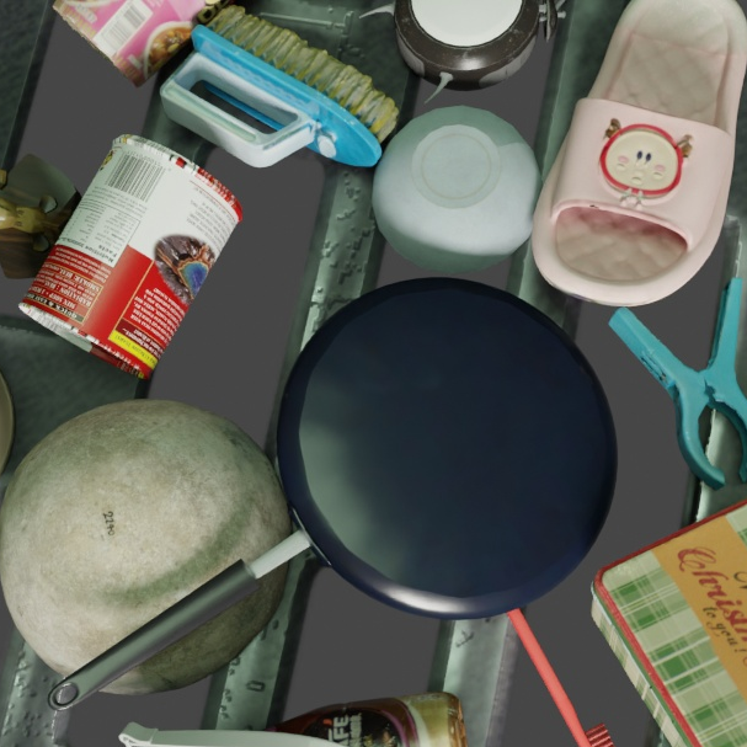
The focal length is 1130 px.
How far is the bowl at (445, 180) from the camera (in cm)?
68.4
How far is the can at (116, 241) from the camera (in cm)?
66.9
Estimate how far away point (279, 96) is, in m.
0.664
